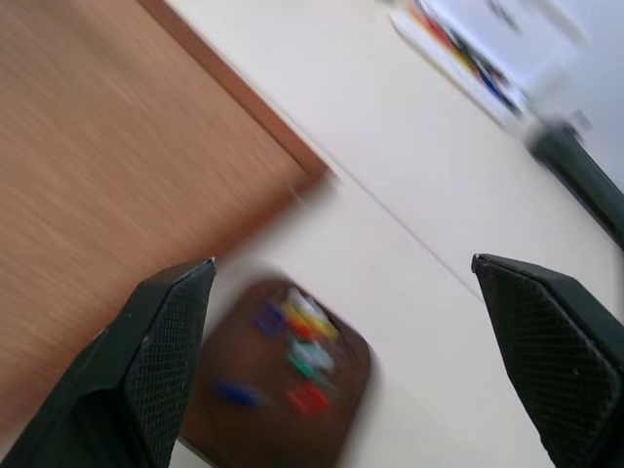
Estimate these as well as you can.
the point at (342, 429) distance from viewpoint: 0.178 m
Euclidean distance the pushpins seen at (297, 361) to the point at (31, 234): 0.128 m
depth to the pushpins seen at (297, 361): 0.185 m
the point at (118, 238) z-depth: 0.171 m
the point at (423, 237) depth value: 0.298 m
measured depth of the point at (31, 234): 0.154 m
the point at (578, 450) depth from viewpoint: 0.064 m
